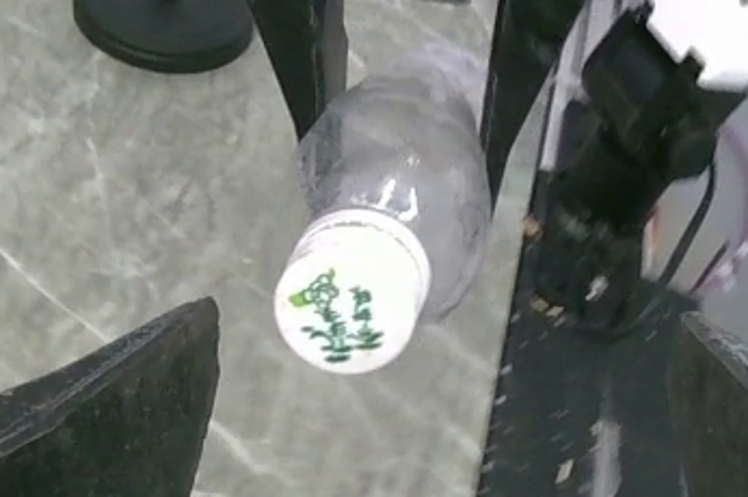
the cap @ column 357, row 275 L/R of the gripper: Left.
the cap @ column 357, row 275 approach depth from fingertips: 0.019 metres.
